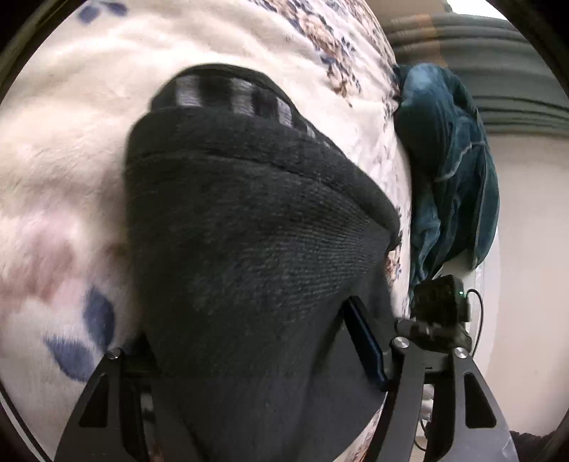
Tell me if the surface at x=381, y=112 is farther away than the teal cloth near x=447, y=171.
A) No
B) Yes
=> A
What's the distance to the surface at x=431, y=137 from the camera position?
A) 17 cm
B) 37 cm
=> B
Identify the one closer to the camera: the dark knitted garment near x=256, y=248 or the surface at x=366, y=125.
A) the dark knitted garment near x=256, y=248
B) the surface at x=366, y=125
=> A
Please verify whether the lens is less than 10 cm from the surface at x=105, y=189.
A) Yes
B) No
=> A
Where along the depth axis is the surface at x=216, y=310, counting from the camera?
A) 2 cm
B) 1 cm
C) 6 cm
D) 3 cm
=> C
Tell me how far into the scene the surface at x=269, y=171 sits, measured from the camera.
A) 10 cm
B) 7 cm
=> B
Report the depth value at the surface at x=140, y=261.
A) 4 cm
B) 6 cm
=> B
